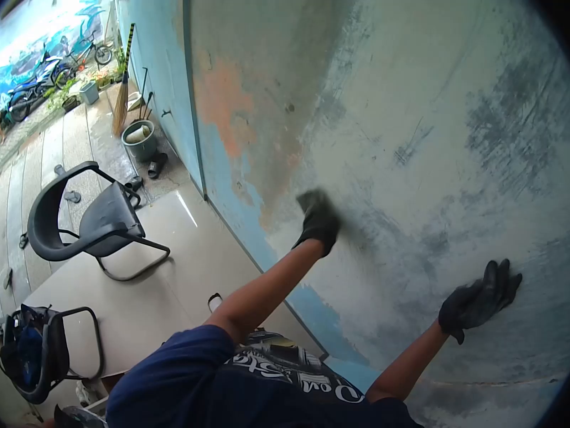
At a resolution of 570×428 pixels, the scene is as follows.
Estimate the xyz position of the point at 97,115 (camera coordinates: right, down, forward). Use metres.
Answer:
(-2.380, -1.304, 1.822)

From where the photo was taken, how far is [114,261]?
4.028 feet

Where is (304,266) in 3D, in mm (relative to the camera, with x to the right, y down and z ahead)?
(39, 102, 417)

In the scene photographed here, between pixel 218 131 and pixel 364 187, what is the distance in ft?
2.182

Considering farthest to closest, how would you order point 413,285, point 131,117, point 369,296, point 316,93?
point 131,117 > point 369,296 > point 413,285 > point 316,93

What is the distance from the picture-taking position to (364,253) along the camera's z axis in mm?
512

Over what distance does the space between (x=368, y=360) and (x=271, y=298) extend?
795 millimetres

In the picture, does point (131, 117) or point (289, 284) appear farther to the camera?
point (131, 117)

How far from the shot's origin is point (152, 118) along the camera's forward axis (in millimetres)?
1847

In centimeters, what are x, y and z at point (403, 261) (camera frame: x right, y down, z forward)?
(25.2, 9.9, 41.0)

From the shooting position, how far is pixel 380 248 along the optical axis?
45.5cm

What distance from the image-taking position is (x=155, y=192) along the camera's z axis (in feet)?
5.106

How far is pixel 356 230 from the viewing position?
0.495 meters

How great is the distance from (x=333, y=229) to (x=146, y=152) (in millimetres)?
1901

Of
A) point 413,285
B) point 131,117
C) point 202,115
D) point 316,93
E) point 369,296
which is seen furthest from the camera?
point 131,117

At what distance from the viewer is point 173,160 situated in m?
1.723

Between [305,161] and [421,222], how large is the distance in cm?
30.0

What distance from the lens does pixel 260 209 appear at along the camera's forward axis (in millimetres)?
899

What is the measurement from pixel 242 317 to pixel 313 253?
0.582 ft

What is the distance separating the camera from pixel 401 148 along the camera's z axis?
301 mm

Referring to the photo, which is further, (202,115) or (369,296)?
(202,115)

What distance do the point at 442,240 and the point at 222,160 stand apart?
3.030 ft
